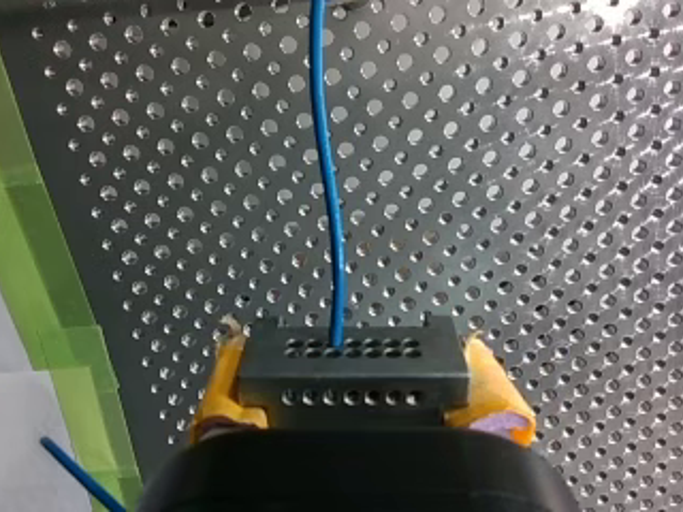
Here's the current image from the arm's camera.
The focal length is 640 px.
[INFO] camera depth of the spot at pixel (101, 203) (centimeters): 37.7
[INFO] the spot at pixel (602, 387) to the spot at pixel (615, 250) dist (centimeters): 9.3
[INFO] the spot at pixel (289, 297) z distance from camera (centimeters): 39.5
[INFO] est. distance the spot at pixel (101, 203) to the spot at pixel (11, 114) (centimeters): 6.6
